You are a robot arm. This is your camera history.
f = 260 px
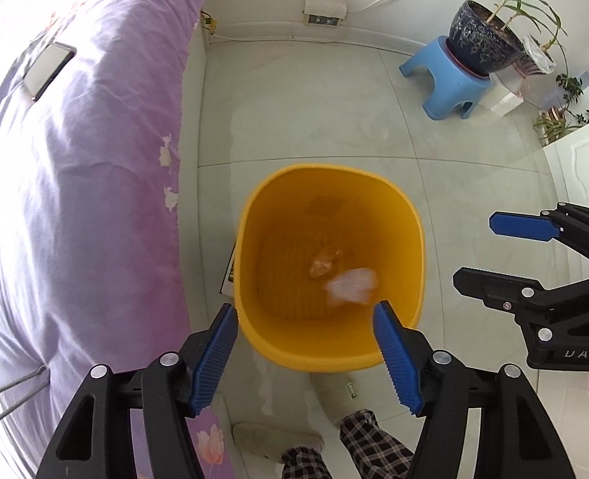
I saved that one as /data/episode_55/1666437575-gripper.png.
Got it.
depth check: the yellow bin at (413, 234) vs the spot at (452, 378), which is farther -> the yellow bin at (413, 234)
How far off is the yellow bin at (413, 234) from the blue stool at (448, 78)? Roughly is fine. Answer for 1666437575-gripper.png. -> 0.70 m
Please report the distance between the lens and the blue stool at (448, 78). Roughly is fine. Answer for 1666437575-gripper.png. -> 0.61 m
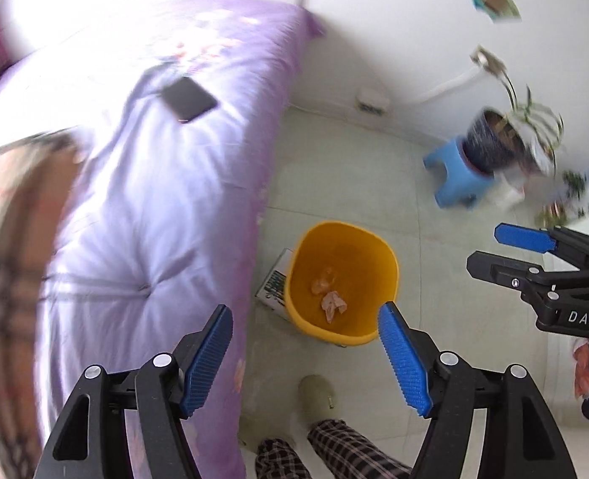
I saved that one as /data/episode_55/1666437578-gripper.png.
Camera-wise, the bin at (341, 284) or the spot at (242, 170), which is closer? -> the spot at (242, 170)
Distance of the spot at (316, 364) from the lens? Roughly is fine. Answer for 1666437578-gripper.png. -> 0.74 m
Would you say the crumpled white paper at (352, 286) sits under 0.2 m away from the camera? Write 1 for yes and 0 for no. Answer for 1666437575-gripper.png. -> 0
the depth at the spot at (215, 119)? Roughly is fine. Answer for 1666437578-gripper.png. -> 0.40 m
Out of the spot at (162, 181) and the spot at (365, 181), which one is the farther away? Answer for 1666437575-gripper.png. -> the spot at (365, 181)
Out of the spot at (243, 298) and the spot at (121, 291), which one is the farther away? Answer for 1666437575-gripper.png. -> the spot at (243, 298)
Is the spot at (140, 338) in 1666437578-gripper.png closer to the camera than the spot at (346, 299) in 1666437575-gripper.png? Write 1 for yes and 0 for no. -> 1
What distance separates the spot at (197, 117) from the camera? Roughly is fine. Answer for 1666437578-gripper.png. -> 0.41 m
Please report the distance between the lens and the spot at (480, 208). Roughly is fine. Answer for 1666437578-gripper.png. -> 1.06 m
